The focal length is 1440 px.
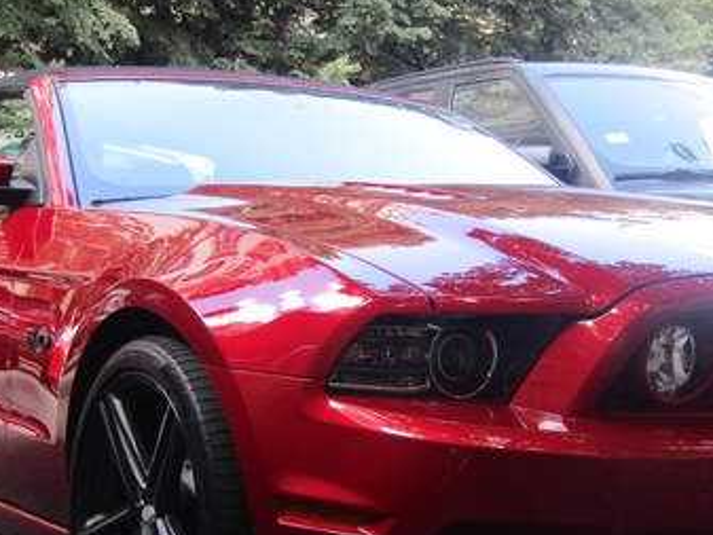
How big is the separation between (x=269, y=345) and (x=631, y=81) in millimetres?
4735

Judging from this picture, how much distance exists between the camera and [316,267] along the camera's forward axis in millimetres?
2782

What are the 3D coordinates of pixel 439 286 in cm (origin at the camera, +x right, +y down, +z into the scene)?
(15, 4, 266)

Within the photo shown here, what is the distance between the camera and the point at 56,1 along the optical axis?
53.5 ft

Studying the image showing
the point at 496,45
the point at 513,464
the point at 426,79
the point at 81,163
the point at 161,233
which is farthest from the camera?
the point at 496,45

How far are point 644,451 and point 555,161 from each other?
3362 mm

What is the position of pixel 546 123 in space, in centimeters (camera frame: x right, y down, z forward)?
(88, -66, 662)

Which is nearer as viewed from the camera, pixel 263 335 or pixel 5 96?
pixel 263 335

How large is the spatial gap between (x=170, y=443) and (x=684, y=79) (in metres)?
4.96

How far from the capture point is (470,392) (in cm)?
260

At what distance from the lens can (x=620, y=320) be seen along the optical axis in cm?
260

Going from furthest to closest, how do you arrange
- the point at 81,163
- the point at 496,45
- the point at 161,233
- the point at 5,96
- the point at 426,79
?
1. the point at 496,45
2. the point at 426,79
3. the point at 5,96
4. the point at 81,163
5. the point at 161,233

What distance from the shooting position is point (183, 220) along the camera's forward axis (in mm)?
3259

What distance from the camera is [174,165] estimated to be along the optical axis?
3994mm

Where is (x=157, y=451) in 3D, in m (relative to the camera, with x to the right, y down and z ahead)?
(-0.41, 0.38, 3.02)

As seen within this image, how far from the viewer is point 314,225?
3.07 meters

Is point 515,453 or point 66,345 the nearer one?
point 515,453

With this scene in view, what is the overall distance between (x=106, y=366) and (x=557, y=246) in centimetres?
103

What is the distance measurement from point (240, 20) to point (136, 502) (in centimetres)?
1726

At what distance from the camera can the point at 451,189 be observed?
378 cm

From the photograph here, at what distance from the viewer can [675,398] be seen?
2.64 meters

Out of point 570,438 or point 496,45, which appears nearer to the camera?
point 570,438

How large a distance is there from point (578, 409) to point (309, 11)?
17.8 metres
